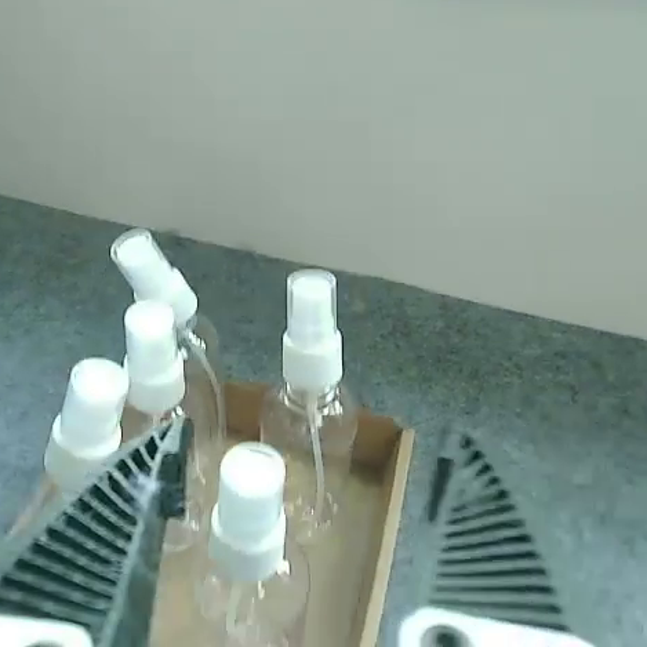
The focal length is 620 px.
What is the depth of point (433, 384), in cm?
37.7
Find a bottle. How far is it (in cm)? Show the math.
Location: (308, 413)
Endpoints: (263, 401), (356, 411)
Span in pixels = √((356 − 263)² + (411 − 401)²) = 94 px
Physical span ≈ 3.9 cm
Distance = focal length × physical span / span in pixels = 620 × 3.9 / 94 = 25.7 cm
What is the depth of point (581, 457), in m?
0.34
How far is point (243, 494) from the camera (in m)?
0.16
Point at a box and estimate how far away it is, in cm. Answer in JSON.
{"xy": [351, 563], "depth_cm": 29.1}
